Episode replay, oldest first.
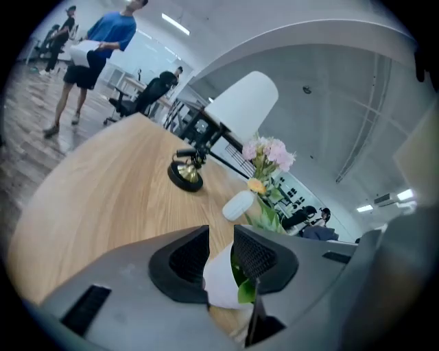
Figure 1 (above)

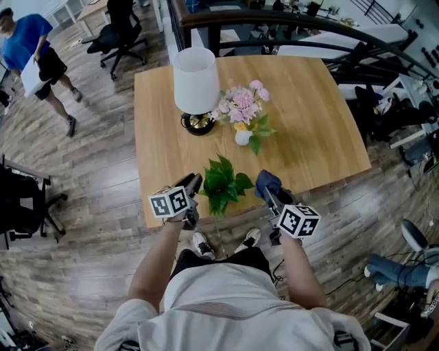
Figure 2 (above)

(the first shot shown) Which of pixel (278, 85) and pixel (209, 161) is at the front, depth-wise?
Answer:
It looks like pixel (209, 161) is nearer.
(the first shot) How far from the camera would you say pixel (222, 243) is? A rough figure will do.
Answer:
235 mm from the camera.
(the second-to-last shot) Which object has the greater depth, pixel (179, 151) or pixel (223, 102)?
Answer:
Pixel (179, 151).
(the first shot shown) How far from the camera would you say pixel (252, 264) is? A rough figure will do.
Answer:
That's 67 mm.
